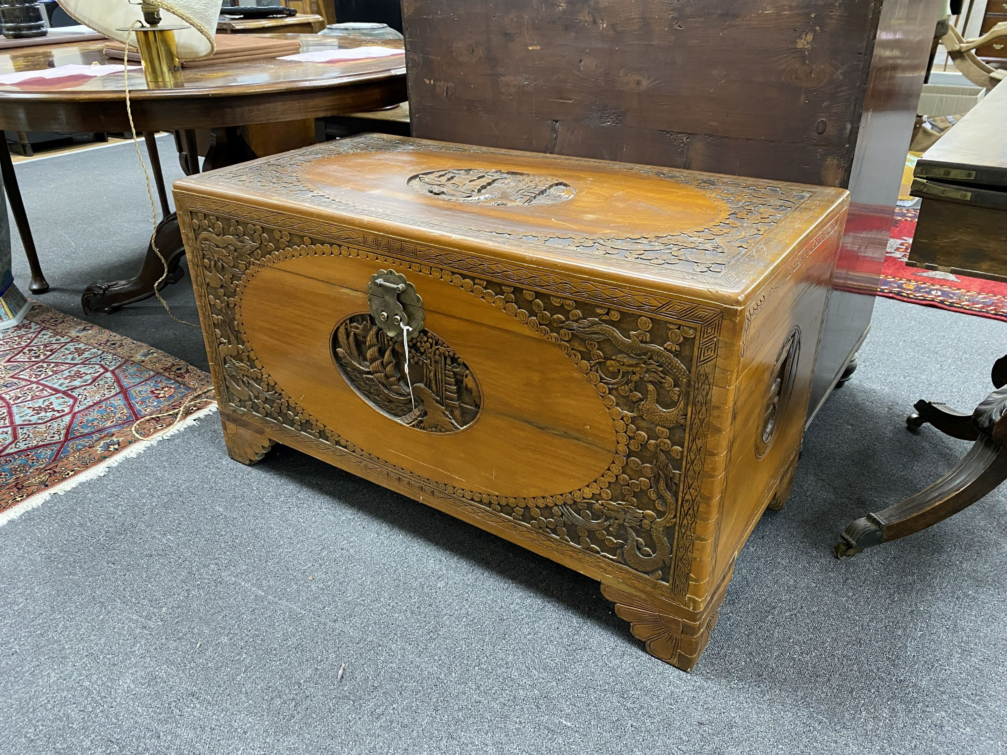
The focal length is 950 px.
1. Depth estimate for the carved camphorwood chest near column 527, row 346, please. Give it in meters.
1.31
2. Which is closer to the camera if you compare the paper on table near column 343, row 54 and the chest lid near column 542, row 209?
chest lid
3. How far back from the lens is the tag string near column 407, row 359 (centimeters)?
144
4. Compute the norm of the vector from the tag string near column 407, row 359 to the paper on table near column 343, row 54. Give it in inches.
48
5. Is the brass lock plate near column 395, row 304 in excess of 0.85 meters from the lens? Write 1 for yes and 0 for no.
1
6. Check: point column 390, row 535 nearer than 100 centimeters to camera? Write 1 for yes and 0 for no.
0
